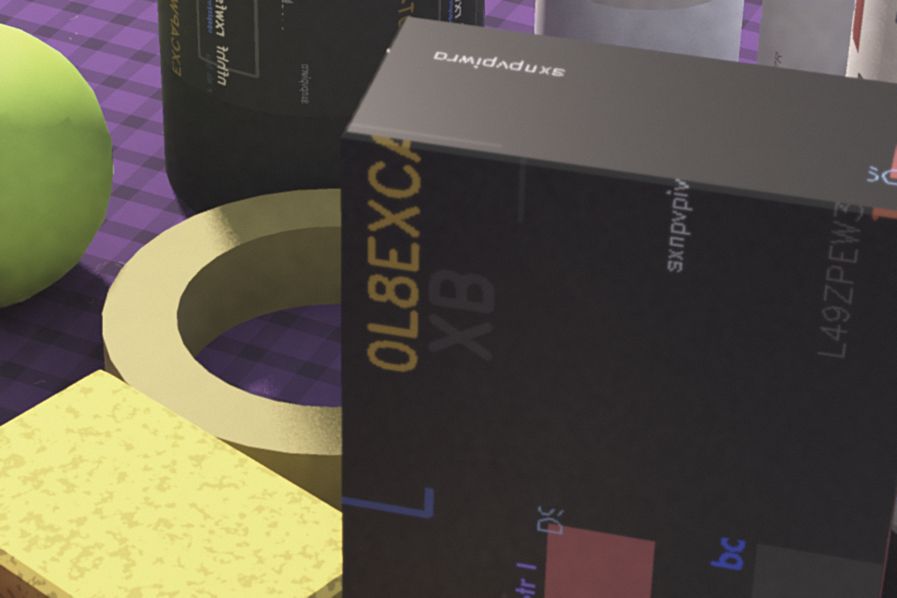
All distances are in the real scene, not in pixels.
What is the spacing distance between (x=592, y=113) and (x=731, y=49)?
0.357 meters

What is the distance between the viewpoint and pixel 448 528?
17.93 inches

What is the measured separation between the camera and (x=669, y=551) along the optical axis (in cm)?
44.7

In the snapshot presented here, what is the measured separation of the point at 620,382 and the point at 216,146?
0.989ft

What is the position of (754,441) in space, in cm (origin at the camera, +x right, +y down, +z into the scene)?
(4.9, 2.3, 43.0)

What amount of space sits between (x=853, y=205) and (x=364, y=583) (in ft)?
0.385

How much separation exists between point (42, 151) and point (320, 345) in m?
0.086

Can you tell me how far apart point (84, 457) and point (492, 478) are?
15.9 cm

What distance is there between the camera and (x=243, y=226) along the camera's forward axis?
68.3cm

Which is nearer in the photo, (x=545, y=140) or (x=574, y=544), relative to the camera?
(x=545, y=140)

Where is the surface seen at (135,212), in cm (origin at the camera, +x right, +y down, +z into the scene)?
(-8.5, -2.3, 73.2)

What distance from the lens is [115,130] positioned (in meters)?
0.766

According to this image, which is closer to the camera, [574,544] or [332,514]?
[574,544]

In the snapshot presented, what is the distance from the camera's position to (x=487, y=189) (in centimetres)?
41.5

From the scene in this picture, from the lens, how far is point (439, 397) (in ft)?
1.444

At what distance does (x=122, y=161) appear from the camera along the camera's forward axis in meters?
0.753

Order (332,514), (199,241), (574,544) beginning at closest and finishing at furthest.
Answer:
(574,544)
(332,514)
(199,241)

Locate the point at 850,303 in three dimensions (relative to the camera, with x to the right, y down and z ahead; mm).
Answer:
(61, 1, 411)

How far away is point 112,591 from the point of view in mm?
545

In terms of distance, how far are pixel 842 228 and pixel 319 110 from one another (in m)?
0.309

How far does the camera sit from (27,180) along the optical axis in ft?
2.141

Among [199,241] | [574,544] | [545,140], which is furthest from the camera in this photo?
[199,241]

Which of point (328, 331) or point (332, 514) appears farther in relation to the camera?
point (328, 331)
